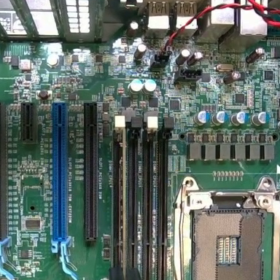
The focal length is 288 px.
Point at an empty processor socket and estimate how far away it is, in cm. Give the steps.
Location: (229, 242)
Endpoints: (193, 250), (260, 251)
Apparent size = sqrt((260 - 193)^2 + (251 - 250)^2) = 67 px
True size ≈ 4.9 cm
Depth = focal length * true size / apparent size = 288 * 4.9 / 67 = 21.1 cm
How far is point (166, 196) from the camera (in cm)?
19.8
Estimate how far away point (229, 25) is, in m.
0.172
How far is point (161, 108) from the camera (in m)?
0.199
